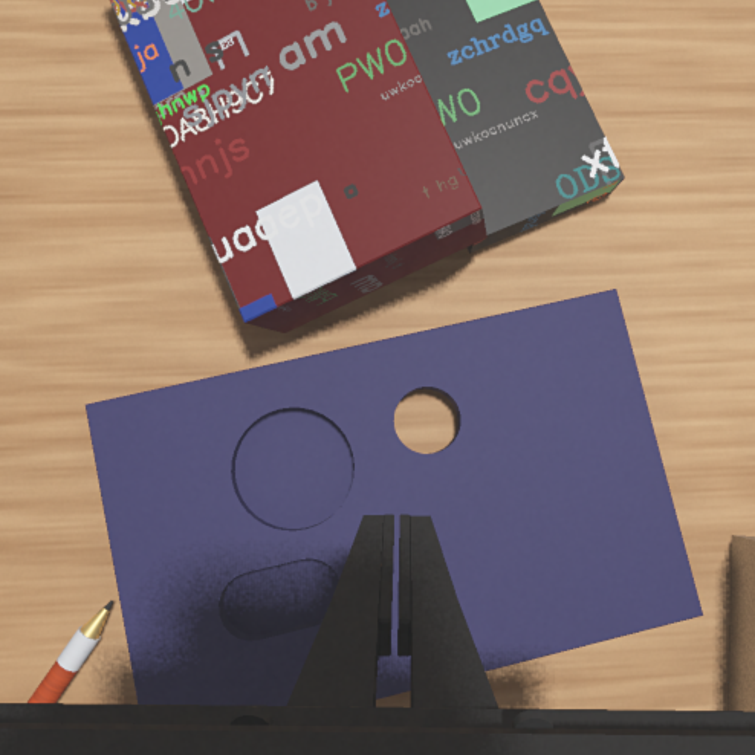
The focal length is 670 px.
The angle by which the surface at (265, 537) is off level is 0°.
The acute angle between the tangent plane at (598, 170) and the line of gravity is 90°.
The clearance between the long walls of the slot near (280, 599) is 21 millimetres.
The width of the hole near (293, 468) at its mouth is 40 millimetres.
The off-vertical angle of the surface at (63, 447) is 90°.
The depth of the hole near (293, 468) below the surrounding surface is 6 millimetres.
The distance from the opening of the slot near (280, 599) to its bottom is 7 millimetres.
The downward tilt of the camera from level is 84°.
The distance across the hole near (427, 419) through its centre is 22 millimetres.
